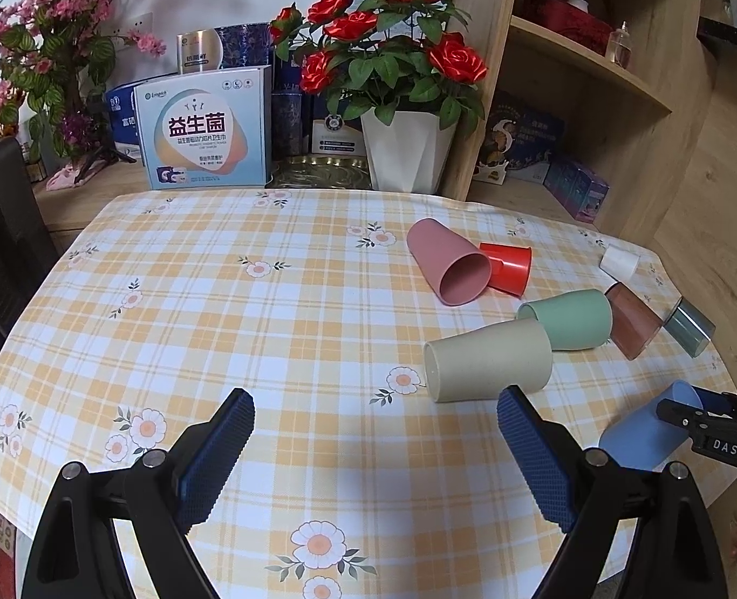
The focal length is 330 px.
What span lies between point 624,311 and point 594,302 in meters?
0.086

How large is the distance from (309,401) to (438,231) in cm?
24.4

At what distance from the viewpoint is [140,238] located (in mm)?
417

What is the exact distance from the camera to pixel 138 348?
0.939 ft

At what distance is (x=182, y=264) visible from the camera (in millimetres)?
385

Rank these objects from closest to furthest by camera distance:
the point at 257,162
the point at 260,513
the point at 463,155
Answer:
the point at 260,513
the point at 463,155
the point at 257,162

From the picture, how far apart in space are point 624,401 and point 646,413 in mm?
106

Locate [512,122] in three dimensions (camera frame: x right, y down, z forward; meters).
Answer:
(0.326, -0.403, 0.629)

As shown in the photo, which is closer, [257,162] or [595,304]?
[595,304]

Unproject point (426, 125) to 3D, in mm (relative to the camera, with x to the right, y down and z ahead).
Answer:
(87, -264, 450)

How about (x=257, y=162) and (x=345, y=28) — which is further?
(x=257, y=162)

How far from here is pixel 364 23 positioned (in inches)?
11.77

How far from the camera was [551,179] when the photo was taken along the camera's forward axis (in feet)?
2.536

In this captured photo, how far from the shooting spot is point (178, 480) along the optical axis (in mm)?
62

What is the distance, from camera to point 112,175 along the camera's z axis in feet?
2.106

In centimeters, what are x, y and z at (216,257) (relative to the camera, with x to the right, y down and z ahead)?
(-19.9, -5.4, 40.0)

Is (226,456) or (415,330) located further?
(415,330)

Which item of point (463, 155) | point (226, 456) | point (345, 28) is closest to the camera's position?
point (226, 456)

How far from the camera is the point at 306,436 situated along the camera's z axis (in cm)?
25.5

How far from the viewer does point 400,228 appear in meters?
0.491

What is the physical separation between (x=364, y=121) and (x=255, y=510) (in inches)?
21.39

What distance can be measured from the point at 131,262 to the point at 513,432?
0.480 m

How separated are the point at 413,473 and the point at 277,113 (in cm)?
70.4
